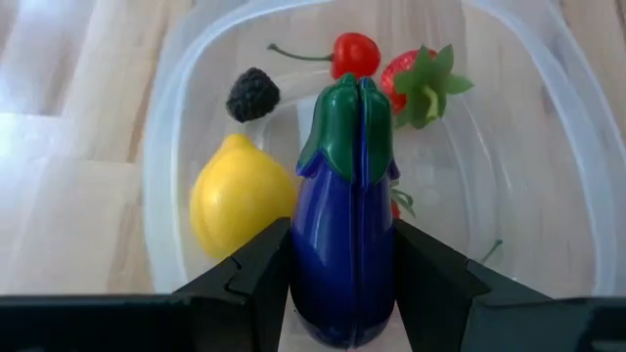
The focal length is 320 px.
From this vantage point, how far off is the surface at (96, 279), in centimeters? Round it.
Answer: I'd estimate 16 centimeters.
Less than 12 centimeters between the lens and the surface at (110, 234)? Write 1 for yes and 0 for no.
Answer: 0
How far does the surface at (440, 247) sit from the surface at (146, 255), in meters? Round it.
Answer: Around 0.14 meters, point to point.
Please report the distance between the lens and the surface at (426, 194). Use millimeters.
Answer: It's roughly 156 millimeters from the lens.
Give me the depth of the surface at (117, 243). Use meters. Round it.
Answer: 0.16 meters, roughly.
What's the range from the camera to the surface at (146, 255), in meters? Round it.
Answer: Estimated at 0.16 meters.
